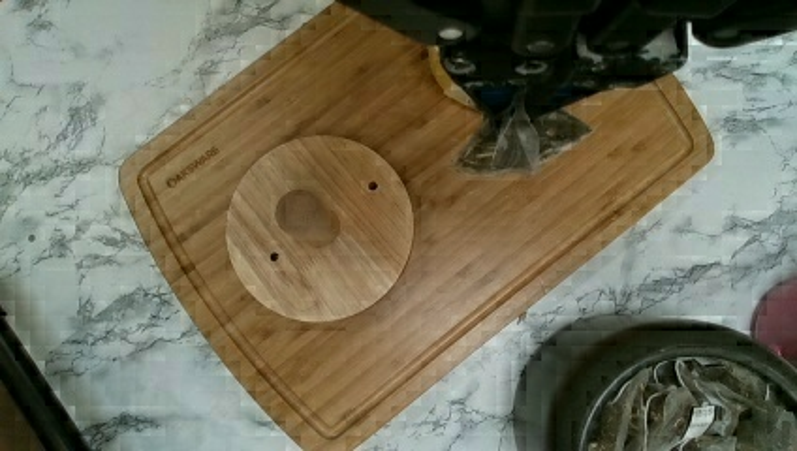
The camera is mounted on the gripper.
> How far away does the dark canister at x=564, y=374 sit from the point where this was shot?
The dark canister at x=564, y=374 has a depth from the camera of 34.5 centimeters.
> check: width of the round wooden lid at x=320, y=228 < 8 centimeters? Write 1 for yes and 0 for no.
0
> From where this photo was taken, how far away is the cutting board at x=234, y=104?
The cutting board at x=234, y=104 is at a depth of 48.6 centimeters.
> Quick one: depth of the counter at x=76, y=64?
In camera coordinates, the counter at x=76, y=64 has a depth of 51.9 centimeters.
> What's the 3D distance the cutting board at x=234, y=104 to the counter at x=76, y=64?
The Euclidean distance from the cutting board at x=234, y=104 to the counter at x=76, y=64 measures 16.0 centimeters.
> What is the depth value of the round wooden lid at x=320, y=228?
The round wooden lid at x=320, y=228 is at a depth of 38.2 centimeters.
